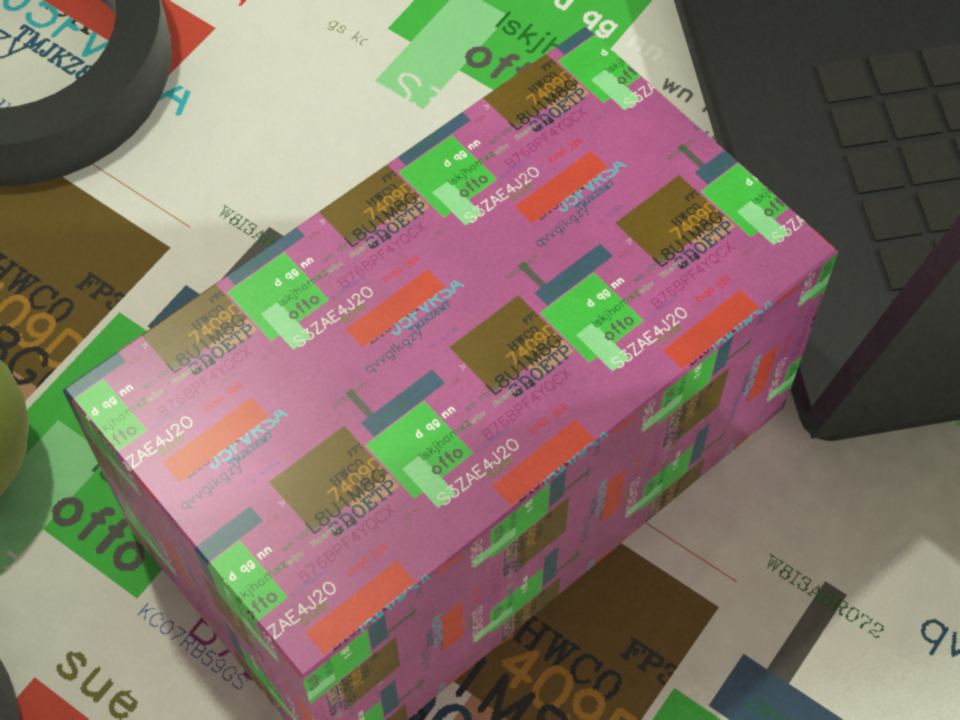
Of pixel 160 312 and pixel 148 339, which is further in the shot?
pixel 160 312

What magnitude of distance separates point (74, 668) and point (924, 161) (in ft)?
1.052

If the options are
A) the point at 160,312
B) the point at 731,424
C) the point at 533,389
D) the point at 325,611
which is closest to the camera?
the point at 325,611

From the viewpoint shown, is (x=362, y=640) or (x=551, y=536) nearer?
(x=362, y=640)

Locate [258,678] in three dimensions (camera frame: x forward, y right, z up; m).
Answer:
(0.483, -0.063, -0.091)

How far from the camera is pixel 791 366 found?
50.9cm

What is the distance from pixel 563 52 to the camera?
0.487m

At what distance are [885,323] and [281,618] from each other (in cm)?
17.2

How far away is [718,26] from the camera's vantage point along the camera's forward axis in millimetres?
598

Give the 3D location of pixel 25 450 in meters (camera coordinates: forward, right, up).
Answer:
(0.514, -0.138, -0.028)

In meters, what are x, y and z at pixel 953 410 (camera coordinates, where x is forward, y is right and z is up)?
(0.524, 0.147, -0.016)

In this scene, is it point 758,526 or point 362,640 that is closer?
point 362,640

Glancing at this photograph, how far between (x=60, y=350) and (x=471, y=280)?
16.9 centimetres

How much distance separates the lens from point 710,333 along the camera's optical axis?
1.454 ft

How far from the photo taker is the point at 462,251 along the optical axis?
0.455 meters

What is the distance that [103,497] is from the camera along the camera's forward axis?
52.7 centimetres

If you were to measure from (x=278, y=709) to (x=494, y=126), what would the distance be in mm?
179

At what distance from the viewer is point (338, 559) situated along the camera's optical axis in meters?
0.414

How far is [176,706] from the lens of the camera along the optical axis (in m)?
0.496

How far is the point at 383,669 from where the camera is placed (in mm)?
440

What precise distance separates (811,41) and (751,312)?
18.5 cm

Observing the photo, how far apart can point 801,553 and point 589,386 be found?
120 millimetres

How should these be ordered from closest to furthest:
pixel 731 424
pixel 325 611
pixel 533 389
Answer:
pixel 325 611 < pixel 533 389 < pixel 731 424
